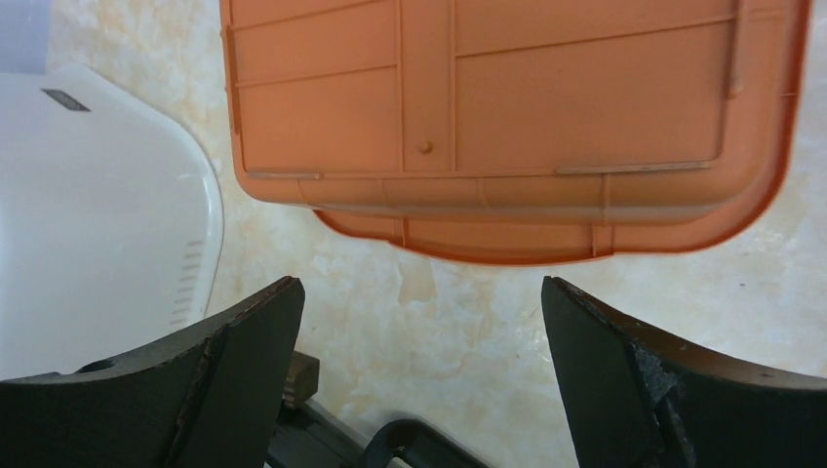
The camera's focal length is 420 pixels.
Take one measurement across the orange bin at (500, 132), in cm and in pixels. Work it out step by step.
Real span ~ 26.7 cm
Edge pixels: (232, 132), (792, 132)
Apparent span = 792 - 232 = 560 px
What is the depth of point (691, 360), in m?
0.076
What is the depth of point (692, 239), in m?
0.221
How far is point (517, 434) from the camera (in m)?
0.277
